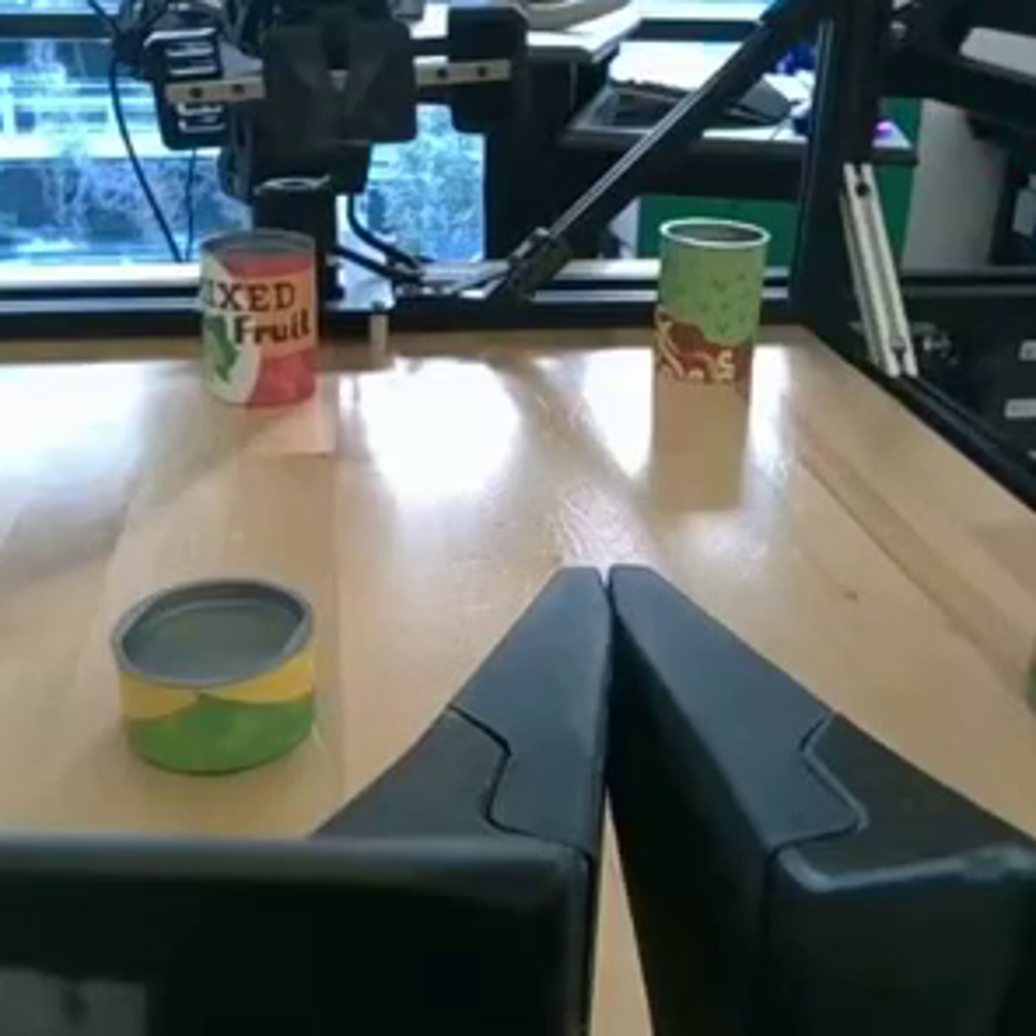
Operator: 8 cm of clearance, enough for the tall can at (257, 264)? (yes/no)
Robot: yes
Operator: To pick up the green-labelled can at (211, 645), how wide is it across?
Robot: 5.9 cm
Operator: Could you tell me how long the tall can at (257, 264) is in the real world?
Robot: 9.5 cm
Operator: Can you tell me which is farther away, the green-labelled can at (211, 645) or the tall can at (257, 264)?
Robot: the tall can
